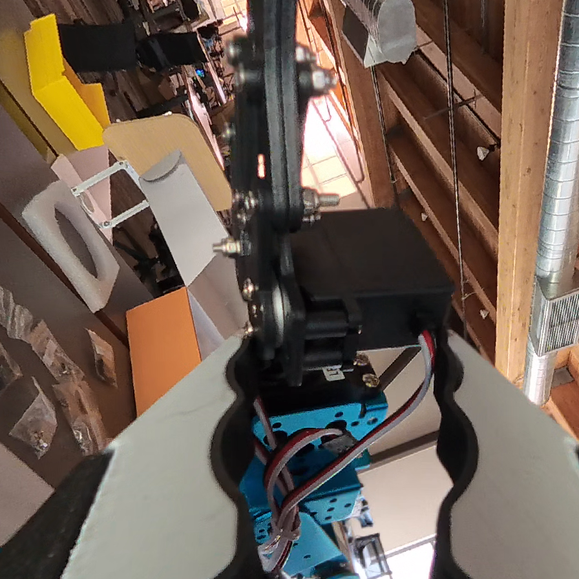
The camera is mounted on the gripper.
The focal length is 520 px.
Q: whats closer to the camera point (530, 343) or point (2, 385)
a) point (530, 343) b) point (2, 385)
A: b)
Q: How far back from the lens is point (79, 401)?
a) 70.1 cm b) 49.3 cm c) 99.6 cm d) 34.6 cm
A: b)
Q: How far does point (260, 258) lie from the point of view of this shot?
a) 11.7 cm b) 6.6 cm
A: a)
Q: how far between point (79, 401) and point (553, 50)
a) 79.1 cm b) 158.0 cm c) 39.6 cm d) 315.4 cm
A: d)
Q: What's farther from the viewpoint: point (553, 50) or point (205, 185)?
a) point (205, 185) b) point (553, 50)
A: b)
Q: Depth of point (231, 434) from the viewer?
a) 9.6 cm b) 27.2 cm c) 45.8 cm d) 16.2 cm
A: a)
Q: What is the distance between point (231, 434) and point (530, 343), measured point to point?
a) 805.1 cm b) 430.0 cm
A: b)
